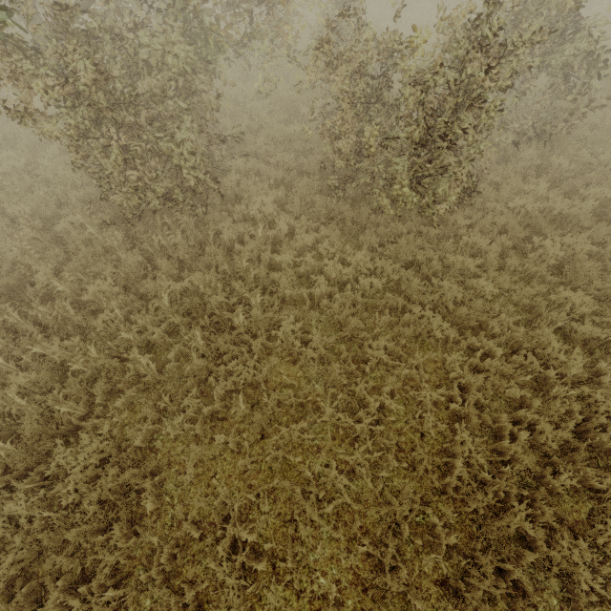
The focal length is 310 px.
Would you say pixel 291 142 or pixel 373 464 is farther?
pixel 291 142

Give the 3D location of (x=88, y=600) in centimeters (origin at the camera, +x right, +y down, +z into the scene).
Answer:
(-272, 368, 382)

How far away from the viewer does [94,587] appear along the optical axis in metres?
3.67

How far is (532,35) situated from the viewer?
13.6ft

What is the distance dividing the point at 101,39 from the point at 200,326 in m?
5.91

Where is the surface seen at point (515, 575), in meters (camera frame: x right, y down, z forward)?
(2.51, 3.23, 3.66)

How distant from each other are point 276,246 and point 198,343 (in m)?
2.90

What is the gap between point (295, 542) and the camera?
409cm

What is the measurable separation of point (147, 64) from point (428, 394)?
8090 millimetres

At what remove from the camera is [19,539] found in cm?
382

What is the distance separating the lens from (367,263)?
248 inches

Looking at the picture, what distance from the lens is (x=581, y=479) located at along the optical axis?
170 inches

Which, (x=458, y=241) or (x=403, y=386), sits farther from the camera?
(x=458, y=241)

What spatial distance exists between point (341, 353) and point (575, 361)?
11.9ft

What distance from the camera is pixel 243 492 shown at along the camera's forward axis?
4.41 metres

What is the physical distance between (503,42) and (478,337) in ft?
15.0

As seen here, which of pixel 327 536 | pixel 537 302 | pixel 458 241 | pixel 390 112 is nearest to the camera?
pixel 327 536

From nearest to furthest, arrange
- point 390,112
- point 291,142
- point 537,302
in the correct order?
point 537,302
point 390,112
point 291,142

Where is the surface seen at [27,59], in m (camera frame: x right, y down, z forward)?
(-4.31, -3.80, 4.73)

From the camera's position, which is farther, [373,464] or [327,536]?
[373,464]

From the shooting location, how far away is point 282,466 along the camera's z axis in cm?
458

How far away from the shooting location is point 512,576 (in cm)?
368

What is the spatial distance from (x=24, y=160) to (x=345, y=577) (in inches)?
456
